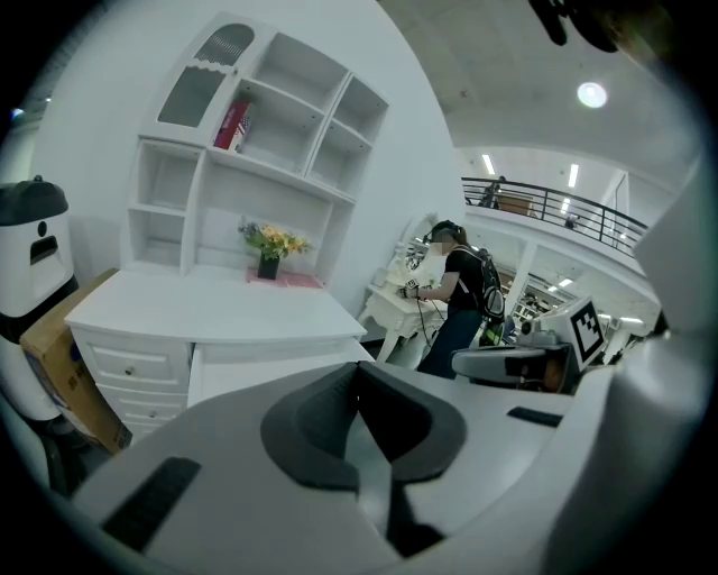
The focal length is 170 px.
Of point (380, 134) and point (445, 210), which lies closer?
point (380, 134)

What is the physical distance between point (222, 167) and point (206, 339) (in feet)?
2.633

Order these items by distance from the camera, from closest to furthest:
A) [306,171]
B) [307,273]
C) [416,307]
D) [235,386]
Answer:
[235,386], [306,171], [307,273], [416,307]

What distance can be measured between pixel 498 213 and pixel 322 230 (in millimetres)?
4646

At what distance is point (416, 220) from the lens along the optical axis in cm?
148.5

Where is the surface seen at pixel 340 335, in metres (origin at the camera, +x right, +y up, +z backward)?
(-0.061, -0.193, -0.611)

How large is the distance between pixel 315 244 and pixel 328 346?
2.190 feet

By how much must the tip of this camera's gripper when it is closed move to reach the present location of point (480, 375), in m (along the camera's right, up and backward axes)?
(0.117, -0.040, -0.026)

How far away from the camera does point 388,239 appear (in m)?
1.425

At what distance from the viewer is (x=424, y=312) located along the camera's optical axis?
1.323 metres

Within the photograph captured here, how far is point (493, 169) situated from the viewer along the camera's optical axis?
11.067 ft

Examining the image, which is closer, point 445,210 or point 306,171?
point 306,171

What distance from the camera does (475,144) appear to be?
3.064m

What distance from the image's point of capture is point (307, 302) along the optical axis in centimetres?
75.7

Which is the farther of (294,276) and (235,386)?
(294,276)

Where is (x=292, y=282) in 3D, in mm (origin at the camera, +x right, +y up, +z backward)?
(-353, 4, -892)

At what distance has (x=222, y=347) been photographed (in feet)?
1.357

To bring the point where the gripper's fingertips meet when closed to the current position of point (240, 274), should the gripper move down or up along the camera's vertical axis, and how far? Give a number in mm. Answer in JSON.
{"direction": "up", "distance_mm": 98}

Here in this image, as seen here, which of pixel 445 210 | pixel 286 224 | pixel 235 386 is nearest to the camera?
pixel 235 386

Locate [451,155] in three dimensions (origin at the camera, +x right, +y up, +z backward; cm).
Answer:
(107.6, 145.4, -150.8)

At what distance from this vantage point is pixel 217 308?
46.4 cm

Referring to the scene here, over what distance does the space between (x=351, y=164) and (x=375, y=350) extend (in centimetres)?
180.0

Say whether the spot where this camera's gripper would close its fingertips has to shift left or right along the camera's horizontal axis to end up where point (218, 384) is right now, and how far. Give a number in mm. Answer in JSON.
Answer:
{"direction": "left", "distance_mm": 380}

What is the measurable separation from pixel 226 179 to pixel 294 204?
0.391 meters

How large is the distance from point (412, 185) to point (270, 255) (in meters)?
1.305

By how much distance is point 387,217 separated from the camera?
131.7 cm

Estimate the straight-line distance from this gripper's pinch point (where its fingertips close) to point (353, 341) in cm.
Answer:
60.3
